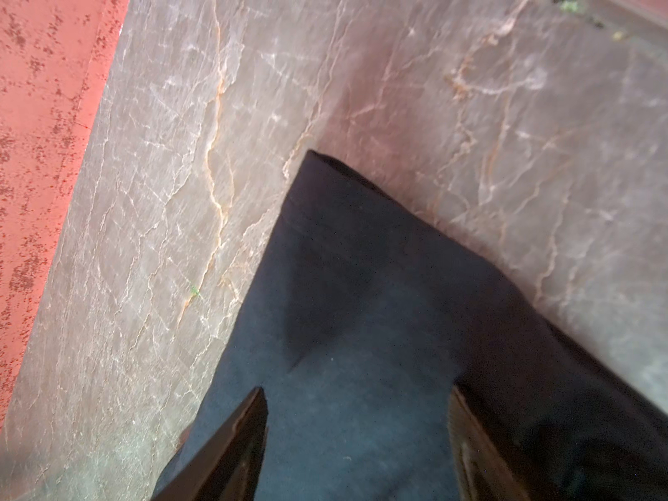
Next: the spot at [135, 368] or the spot at [415, 363], which is closer to the camera? Answer in a sentence. Answer: That's the spot at [415, 363].
Along the viewing direction, how far away is the spot at [240, 71]? Roughly is fine. Answer in a sentence. Answer: It's about 15 centimetres away.
camera to the spot at [376, 372] distance pls
Roughly is fine. Answer in a sentence. Answer: It's 11 centimetres away.
